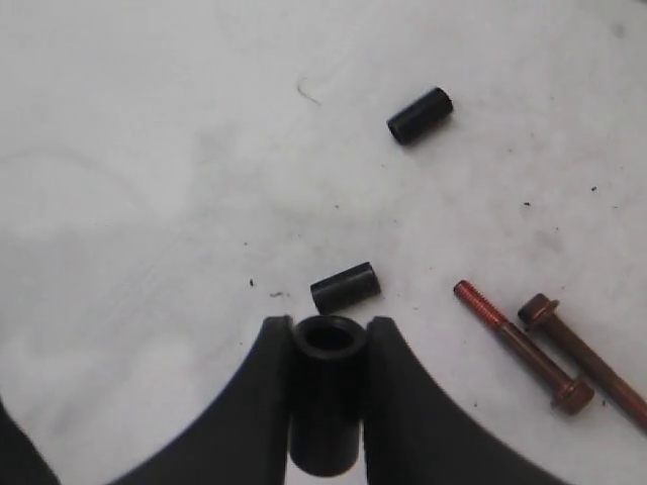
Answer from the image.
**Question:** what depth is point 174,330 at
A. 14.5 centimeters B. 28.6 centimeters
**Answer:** B. 28.6 centimeters

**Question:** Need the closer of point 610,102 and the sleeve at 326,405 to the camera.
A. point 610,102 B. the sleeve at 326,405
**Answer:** B. the sleeve at 326,405

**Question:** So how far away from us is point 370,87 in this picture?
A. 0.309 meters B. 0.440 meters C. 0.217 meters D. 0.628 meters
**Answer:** A. 0.309 meters

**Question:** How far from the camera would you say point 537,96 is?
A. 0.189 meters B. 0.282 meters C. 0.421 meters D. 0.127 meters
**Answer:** B. 0.282 meters

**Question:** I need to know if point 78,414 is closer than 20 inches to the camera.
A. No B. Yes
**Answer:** B. Yes

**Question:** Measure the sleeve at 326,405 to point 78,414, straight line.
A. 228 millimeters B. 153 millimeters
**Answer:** A. 228 millimeters

